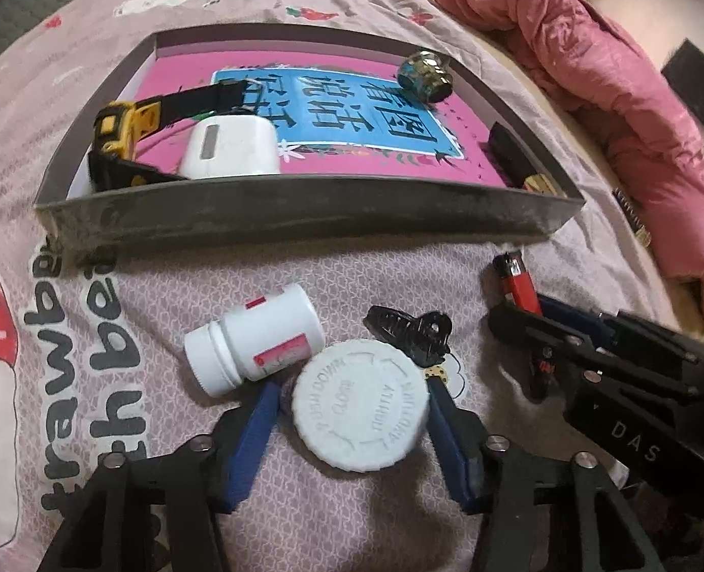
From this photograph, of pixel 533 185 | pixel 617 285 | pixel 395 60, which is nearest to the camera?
pixel 533 185

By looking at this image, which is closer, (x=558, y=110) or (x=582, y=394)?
(x=582, y=394)

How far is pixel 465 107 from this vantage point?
0.251m

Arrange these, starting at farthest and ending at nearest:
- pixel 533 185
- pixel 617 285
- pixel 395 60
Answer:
pixel 395 60 → pixel 617 285 → pixel 533 185

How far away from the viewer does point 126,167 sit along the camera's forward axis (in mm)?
86

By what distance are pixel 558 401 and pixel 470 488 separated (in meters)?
0.116

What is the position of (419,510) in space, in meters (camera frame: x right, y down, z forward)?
(0.026, 0.087, 0.097)

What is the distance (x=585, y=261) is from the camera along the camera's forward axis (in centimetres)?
19.5

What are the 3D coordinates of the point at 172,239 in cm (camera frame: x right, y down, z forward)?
(-7.1, -1.9, 11.0)

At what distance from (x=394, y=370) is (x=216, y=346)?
0.063 metres

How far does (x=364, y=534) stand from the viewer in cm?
8.8

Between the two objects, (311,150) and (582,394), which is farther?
(311,150)

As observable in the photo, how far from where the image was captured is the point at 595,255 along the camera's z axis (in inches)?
8.99

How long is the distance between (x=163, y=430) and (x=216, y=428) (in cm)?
2.7

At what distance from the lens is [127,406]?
85 mm

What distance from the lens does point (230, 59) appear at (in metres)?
0.200

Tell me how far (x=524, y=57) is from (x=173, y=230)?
0.911 metres

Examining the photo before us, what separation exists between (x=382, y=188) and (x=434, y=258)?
4.9cm

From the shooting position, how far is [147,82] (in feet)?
0.534

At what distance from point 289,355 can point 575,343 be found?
112mm

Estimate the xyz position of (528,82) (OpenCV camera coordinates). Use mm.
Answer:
(384, -453, 501)

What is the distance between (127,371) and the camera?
9.2 cm
